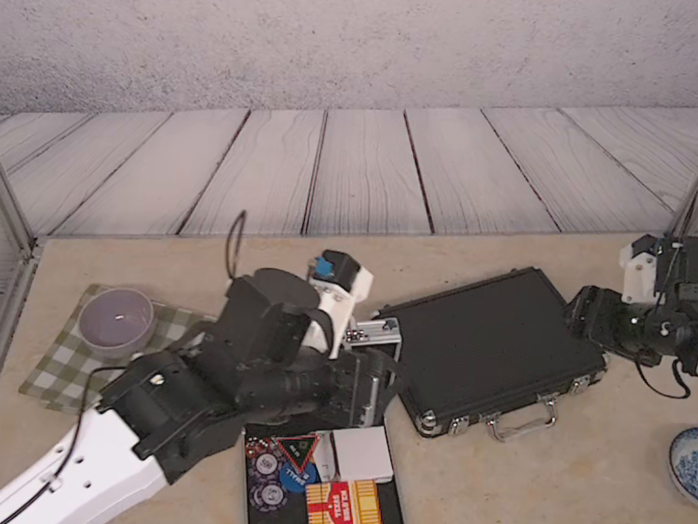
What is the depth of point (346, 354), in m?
0.592
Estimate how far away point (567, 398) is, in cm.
100.6
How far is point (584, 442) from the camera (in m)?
0.975
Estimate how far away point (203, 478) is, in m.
0.940
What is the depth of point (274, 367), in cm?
52.8
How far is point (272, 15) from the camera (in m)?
0.967
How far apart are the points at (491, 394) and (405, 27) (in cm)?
52.8
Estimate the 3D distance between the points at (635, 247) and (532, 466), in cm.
32.6
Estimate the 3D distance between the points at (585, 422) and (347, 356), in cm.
55.5
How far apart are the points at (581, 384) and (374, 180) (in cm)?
46.6
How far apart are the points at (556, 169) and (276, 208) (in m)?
0.484
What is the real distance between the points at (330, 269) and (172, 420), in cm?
20.2
